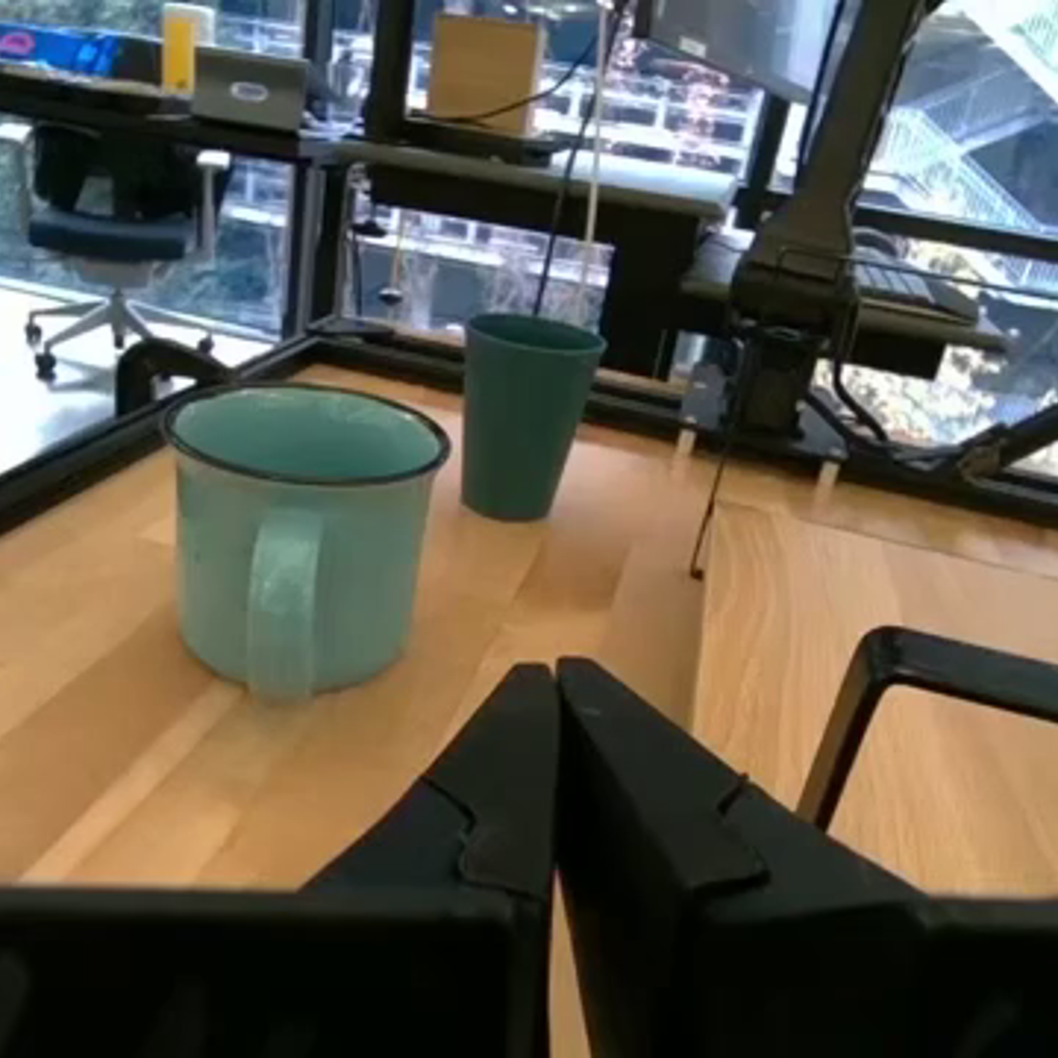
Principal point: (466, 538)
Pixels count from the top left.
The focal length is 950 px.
### position of the teal mug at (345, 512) wrt camera, x right, y down, z forward, units cm?
(-4.3, -1.0, 34.0)

### Give the handle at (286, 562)'s coordinates in the camera frame, in cm, with axes x right, y down, z forward.
(-6.2, 0.8, 32.6)

